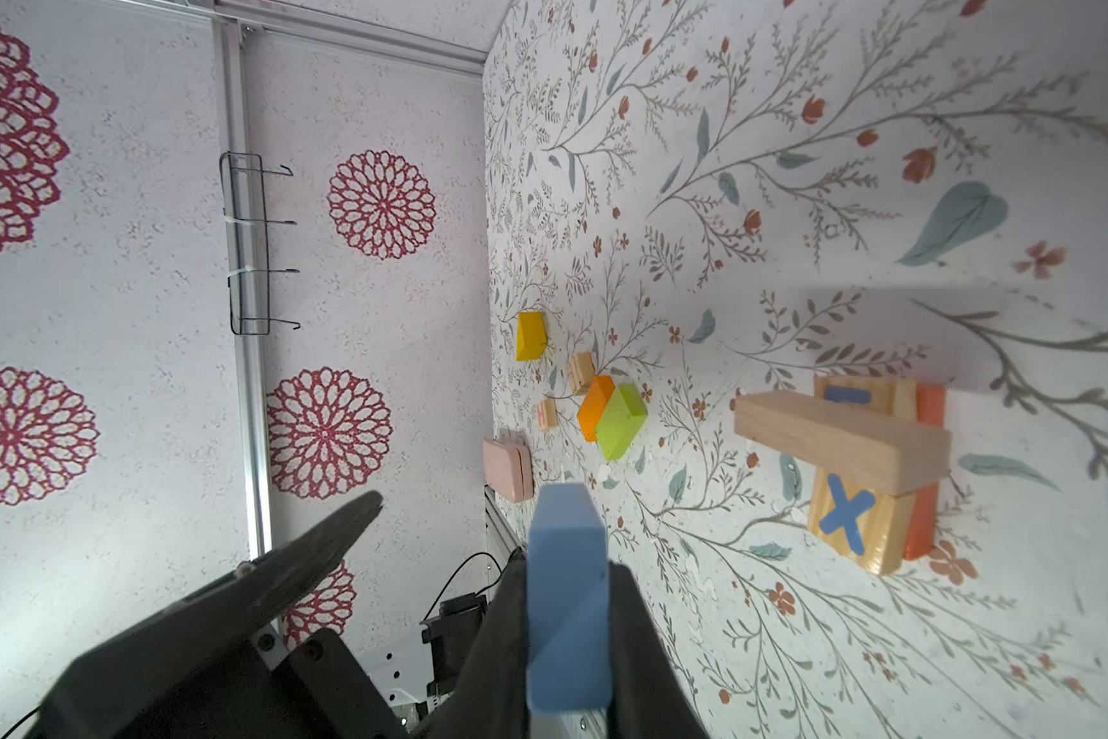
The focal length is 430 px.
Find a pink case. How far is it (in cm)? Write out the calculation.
Pixel: (507, 458)
Edge pixels: (506, 442), (511, 502)
Size in the image = √((511 − 506)² + (502 − 442)²) = 60 px
Physical size ≈ 7.6 cm
Distance = focal length × physical size / size in the image = 430 × 7.6 / 60 = 54.5 cm
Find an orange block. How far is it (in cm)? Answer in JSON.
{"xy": [601, 391], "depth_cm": 36.3}
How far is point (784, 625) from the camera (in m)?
0.224
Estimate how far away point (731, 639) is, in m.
0.259
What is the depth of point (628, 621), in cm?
7.4
